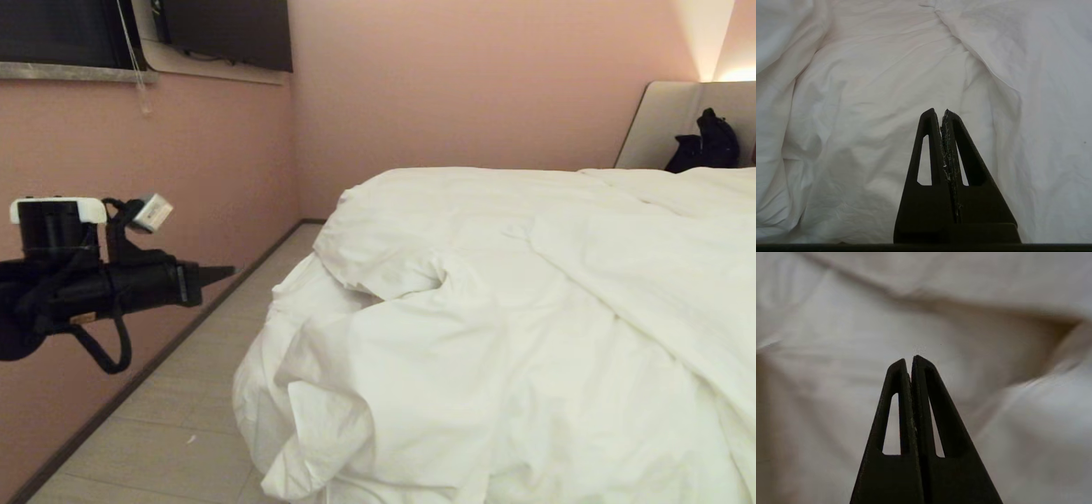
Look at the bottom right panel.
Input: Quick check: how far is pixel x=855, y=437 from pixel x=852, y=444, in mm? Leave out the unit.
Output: 7
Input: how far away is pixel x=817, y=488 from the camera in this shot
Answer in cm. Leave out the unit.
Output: 26.9
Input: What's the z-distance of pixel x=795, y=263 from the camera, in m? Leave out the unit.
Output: 0.398
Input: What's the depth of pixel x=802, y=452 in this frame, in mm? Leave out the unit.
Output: 273
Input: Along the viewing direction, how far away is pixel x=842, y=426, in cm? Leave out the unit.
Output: 27.8
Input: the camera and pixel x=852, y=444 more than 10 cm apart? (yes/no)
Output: Yes.
